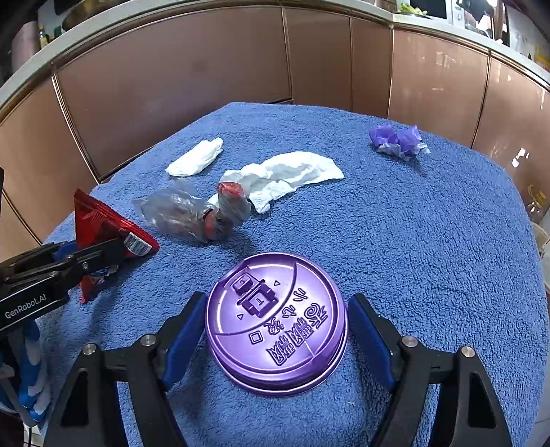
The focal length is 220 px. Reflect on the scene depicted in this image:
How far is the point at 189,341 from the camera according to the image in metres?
0.08

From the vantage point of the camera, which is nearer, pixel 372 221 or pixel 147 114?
pixel 372 221

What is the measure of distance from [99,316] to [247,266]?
13.4 cm

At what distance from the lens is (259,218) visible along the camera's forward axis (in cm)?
17.8

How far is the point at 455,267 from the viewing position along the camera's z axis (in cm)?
12.2

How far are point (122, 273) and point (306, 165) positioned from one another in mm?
191

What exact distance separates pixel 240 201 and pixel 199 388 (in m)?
0.11

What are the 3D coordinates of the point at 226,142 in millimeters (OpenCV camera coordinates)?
(-67, -114, 291)

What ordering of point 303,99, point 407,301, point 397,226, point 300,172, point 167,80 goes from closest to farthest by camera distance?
point 407,301 → point 397,226 → point 300,172 → point 167,80 → point 303,99

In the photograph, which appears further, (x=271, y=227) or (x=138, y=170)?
(x=138, y=170)

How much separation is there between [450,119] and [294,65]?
0.67m

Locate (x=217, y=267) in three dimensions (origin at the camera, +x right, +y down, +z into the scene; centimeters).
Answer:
(-4.0, 3.0, 14.8)

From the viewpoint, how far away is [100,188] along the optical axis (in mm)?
269

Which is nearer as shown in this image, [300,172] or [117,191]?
[300,172]

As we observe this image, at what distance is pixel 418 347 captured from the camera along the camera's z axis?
0.06 meters

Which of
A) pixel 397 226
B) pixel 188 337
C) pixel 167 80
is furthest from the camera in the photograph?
pixel 167 80

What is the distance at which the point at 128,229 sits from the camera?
14.3 centimetres

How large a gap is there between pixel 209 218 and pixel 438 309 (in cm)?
16.9

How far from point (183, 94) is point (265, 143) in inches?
12.28

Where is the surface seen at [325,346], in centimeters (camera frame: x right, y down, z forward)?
(2.3, 5.6, 8.9)

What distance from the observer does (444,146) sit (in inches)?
9.53

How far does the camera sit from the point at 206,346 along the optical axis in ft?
0.36

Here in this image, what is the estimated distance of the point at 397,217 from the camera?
16.2 centimetres
